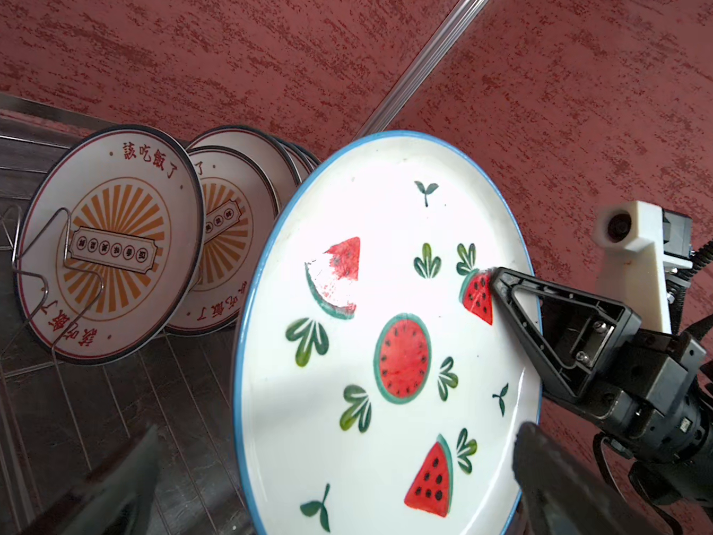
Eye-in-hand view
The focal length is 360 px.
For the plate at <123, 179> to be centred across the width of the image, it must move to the right.
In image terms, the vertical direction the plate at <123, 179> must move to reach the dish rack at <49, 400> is down.
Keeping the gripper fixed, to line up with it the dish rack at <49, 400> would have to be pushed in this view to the right.
